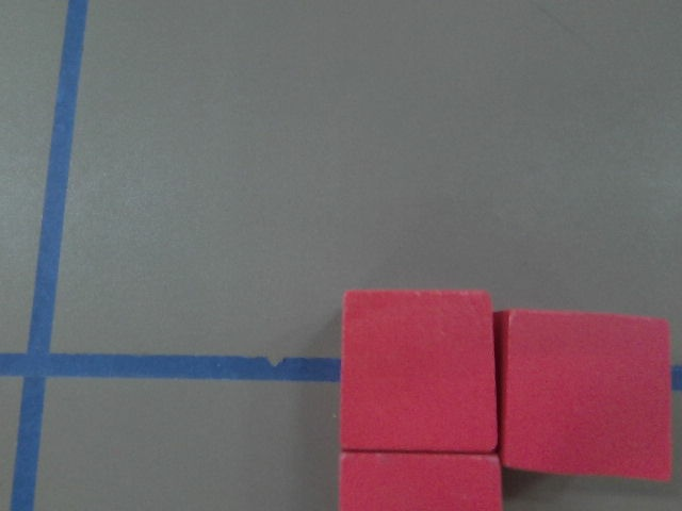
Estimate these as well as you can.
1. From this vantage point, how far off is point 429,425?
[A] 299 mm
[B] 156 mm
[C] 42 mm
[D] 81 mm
B
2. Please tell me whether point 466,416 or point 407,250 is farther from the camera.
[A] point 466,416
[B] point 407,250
B
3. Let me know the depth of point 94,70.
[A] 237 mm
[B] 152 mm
A
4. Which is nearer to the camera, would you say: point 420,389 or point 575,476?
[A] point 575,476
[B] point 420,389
B
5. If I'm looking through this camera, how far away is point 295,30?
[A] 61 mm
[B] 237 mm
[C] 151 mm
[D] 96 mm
B
